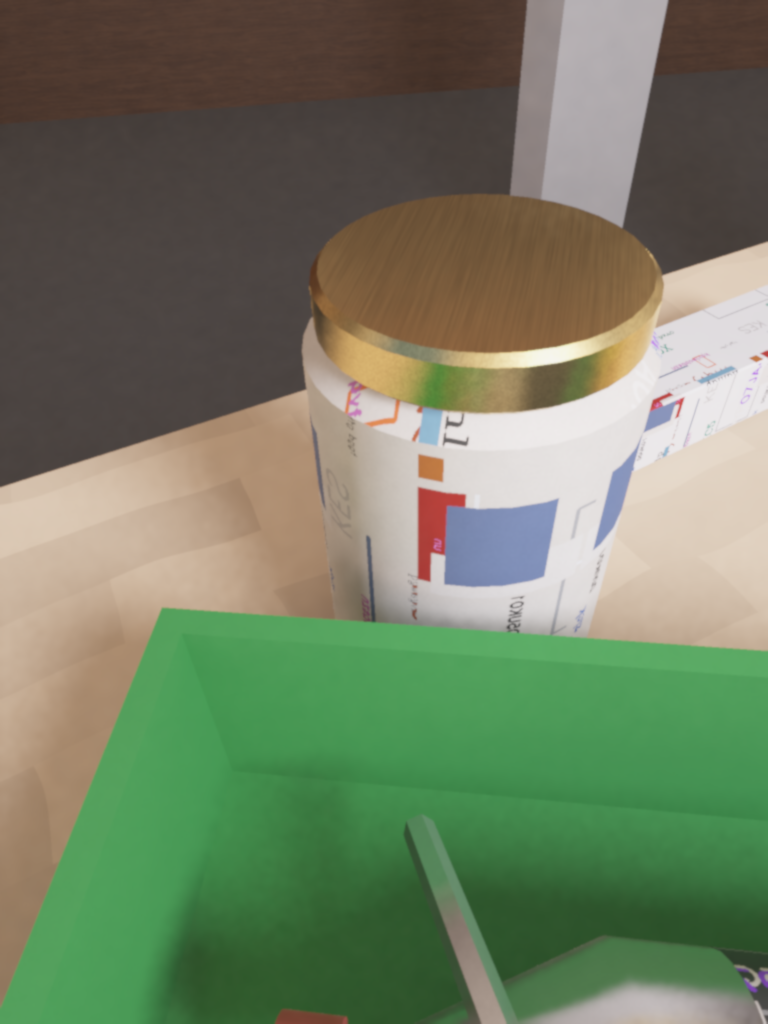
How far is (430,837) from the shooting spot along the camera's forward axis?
17.3cm

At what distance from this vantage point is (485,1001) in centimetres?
13.4

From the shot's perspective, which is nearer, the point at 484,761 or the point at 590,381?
the point at 590,381

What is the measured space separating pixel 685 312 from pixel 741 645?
231 millimetres

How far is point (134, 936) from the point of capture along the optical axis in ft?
0.535

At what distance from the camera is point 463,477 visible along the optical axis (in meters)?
0.162

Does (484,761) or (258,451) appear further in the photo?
(258,451)

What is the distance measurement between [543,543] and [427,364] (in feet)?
0.185

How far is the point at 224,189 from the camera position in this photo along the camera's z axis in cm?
260.8

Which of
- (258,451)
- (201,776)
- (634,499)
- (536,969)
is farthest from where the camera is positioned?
(258,451)

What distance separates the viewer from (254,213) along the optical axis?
2457mm

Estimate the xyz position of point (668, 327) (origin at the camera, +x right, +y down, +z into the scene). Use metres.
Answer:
(0.133, -0.086, 0.349)

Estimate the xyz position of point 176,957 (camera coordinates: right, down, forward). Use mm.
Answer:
(-53, 114, 191)

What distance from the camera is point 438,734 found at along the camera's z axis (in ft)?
0.662

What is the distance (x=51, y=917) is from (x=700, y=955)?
0.405 ft

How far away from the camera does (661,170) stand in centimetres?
261.5

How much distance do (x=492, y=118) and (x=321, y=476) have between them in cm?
330.7

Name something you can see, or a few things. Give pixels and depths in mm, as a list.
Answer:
- jar (478, 408): 153 mm
